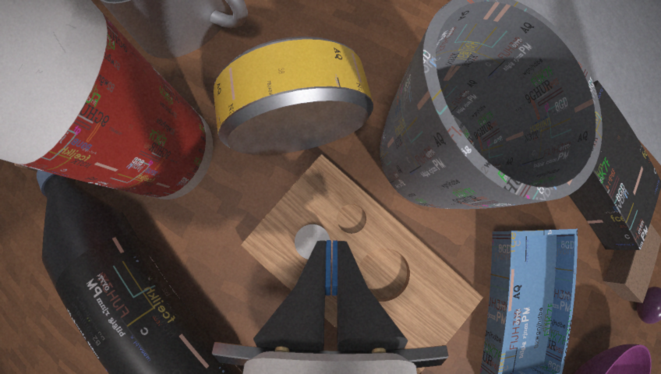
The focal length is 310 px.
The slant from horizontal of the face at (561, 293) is 90°.
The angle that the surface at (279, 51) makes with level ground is 0°.
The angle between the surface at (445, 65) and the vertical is 3°.
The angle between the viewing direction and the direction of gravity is 8°.
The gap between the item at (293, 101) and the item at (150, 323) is 8.3cm.
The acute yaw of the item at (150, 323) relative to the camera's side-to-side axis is 50°.
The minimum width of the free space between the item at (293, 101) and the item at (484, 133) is 0.9cm.
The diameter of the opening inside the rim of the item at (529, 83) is 7.9cm.
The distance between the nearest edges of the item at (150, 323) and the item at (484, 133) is 14.5cm.
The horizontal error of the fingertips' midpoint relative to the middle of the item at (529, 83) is 9.3cm.
